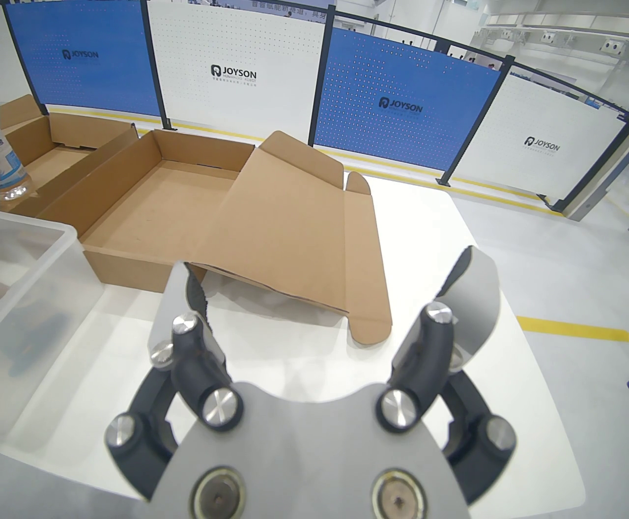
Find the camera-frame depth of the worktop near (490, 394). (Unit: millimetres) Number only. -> 271
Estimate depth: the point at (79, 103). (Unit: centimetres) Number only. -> 225.2
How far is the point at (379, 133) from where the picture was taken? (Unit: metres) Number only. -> 2.244
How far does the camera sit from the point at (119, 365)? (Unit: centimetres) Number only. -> 23.4
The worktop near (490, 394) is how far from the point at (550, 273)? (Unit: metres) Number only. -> 2.116
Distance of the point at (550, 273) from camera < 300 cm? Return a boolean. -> true
